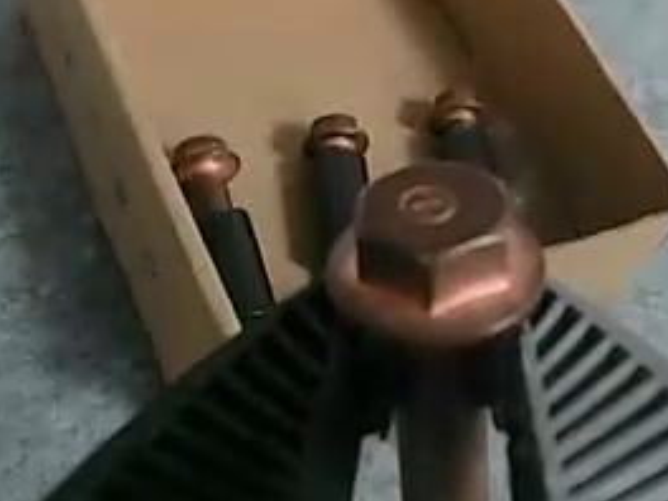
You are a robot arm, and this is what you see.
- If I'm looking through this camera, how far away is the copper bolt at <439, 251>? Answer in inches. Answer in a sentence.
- The copper bolt at <439, 251> appears at a camera distance of 4.2 inches.
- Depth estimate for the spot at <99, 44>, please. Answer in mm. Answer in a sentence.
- The range from the camera to the spot at <99, 44> is 301 millimeters.
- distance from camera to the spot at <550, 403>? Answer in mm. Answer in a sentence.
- Measured from the camera, the spot at <550, 403> is 100 millimeters away.
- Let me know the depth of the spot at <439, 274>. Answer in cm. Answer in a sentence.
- The distance between the lens and the spot at <439, 274> is 10.8 centimeters.
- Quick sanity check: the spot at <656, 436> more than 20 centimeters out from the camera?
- No.
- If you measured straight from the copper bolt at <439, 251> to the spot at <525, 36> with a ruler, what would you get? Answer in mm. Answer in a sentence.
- The distance separating the copper bolt at <439, 251> and the spot at <525, 36> is roughly 288 millimeters.
